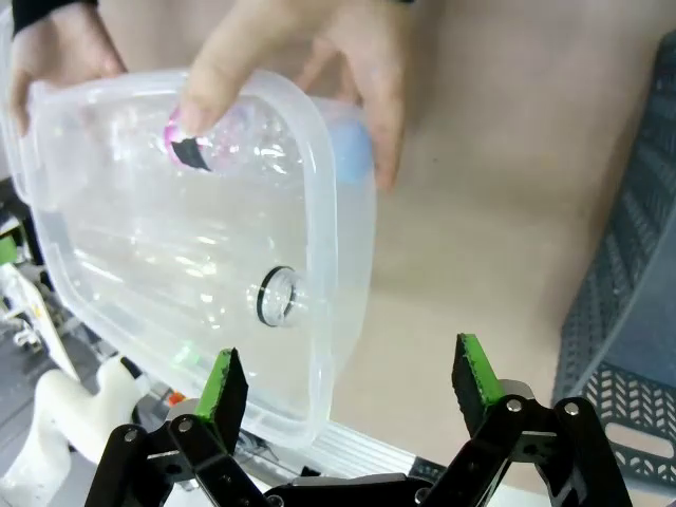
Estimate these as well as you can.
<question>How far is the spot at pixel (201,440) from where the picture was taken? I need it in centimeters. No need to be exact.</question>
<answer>Approximately 9 cm.</answer>
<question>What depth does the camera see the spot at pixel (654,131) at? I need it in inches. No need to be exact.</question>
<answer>Approximately 7 in.</answer>
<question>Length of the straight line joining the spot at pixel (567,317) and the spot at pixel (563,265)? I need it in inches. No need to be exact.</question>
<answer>Approximately 2 in.</answer>
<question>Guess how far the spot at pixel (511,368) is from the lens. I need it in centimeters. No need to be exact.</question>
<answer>Approximately 34 cm.</answer>
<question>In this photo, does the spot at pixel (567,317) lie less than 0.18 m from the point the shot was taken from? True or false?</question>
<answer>False.</answer>
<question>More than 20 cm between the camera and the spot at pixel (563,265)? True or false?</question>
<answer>True.</answer>
